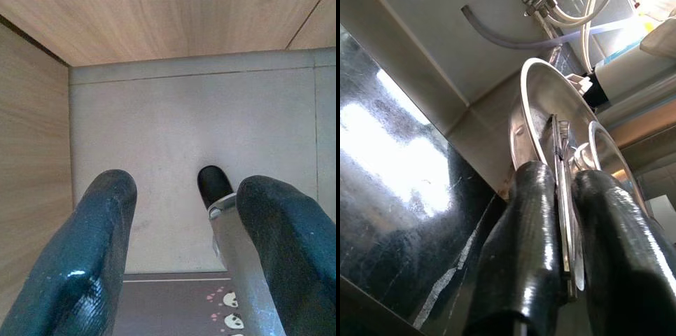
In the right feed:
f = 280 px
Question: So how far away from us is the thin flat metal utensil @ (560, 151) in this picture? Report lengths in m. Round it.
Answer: 0.14 meters

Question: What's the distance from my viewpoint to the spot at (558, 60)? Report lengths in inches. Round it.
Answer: 15 inches

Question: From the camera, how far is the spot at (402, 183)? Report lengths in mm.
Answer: 90 millimeters

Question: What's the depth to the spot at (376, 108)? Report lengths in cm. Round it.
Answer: 10 centimeters

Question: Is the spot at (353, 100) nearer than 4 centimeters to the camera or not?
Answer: No

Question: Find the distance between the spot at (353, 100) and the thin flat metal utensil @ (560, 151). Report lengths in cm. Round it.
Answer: 9 centimeters

